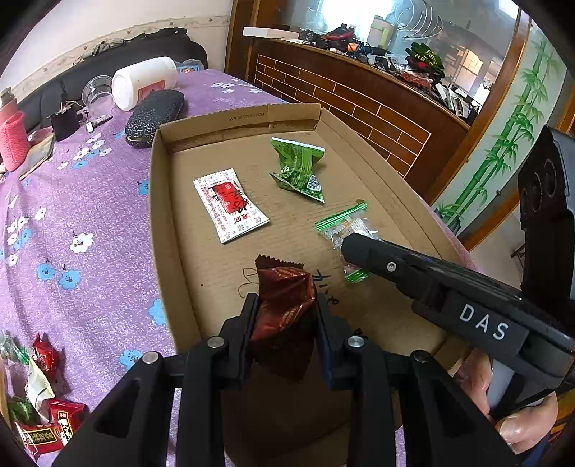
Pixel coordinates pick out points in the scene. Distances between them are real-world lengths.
Tell me the distance between point column 409, row 339 and point column 226, row 255. -> They're about 0.15m apart.
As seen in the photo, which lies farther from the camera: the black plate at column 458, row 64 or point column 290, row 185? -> No black plate in view, so I can't say.
how far away is the crinkled dark-red foil snack packet at column 282, row 309 from the camera in this shot -> Depth: 0.10m.
I'd like to know which is nearer the camera: point column 128, row 332 or point column 235, row 213. -> That's point column 128, row 332.
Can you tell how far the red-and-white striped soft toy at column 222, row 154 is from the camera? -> I don't see any red-and-white striped soft toy in this image.
